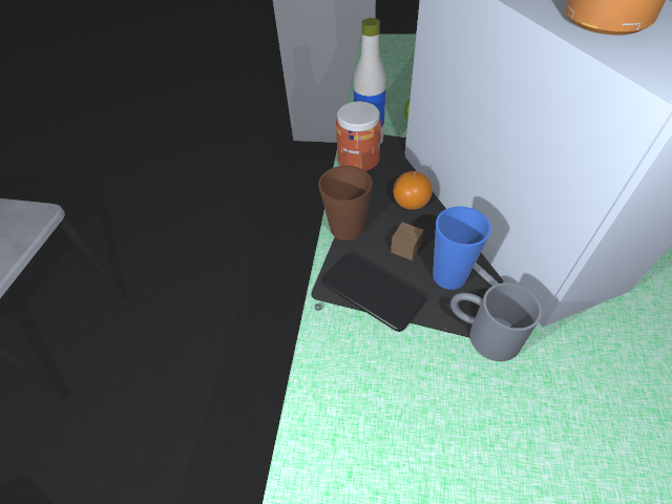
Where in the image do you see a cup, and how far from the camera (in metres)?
[455, 254], 0.566 metres

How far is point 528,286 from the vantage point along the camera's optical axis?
1.938ft

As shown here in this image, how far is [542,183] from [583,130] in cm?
8.7

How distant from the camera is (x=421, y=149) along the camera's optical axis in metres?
0.766

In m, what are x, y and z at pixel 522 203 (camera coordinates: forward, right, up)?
(0.548, 0.239, 0.063)

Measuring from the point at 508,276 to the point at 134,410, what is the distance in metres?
1.217

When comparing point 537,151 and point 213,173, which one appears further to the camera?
point 213,173

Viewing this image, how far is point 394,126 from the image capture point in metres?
0.911

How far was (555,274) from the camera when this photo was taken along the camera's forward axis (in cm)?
53.0

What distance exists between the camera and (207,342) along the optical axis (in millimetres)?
1468

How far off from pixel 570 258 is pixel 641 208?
0.300ft

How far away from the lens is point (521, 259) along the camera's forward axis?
58.8 cm

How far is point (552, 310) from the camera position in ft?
1.847

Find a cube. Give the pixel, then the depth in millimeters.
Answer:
[406,240], 656 millimeters

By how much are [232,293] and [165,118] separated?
1300mm

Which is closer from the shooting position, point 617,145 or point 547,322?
point 617,145

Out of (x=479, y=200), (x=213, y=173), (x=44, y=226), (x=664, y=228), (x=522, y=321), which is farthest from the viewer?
(x=213, y=173)

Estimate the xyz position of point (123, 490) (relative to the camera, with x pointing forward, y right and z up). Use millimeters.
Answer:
(1189, -592, -666)

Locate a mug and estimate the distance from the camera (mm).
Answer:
(507, 312), 583 mm

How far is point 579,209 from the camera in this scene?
462 millimetres
